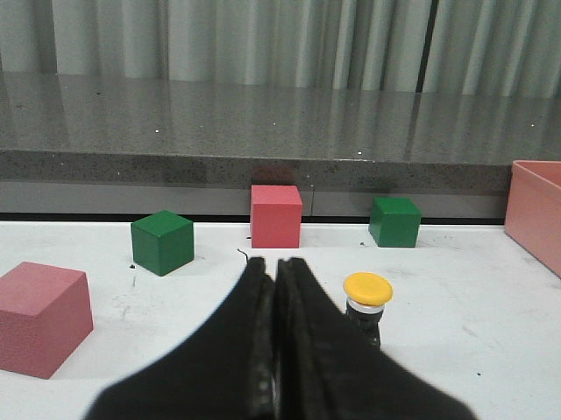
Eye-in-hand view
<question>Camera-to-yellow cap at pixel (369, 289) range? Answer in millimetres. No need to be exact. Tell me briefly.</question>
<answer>325 mm, roughly.</answer>
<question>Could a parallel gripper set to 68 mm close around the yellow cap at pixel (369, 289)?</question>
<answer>Yes.</answer>
